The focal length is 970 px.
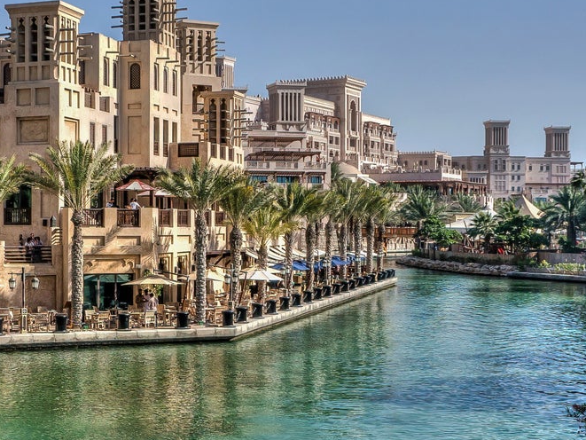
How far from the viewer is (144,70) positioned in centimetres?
6020

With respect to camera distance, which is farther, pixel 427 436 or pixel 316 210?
pixel 316 210

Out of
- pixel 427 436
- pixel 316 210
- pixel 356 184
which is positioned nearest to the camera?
pixel 427 436

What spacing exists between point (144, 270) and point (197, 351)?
29.6 ft

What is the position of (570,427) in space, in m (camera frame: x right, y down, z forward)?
(7.66, 5.73, 27.14)

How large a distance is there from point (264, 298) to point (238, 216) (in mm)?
7402

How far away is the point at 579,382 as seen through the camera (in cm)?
3466

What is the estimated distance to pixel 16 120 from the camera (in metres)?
52.6

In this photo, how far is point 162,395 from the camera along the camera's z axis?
3051cm

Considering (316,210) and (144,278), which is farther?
(316,210)

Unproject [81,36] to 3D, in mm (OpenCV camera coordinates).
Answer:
(-12668, -10936, 58023)

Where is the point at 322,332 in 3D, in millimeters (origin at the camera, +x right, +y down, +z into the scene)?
(1455, 5613, 48650)

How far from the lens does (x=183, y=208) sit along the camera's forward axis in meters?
59.8

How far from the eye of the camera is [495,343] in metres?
45.5

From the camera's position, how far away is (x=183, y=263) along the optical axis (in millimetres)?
51825

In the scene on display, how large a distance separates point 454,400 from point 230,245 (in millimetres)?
27655

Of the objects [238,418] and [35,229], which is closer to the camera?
[238,418]

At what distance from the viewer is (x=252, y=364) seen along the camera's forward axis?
37.3 meters

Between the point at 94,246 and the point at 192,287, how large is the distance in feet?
21.0

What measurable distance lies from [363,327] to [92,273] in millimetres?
14405

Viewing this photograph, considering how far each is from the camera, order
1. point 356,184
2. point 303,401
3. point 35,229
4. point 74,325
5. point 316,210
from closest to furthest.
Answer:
1. point 303,401
2. point 74,325
3. point 35,229
4. point 316,210
5. point 356,184

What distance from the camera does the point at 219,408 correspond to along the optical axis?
28861 mm

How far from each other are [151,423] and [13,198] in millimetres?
28278
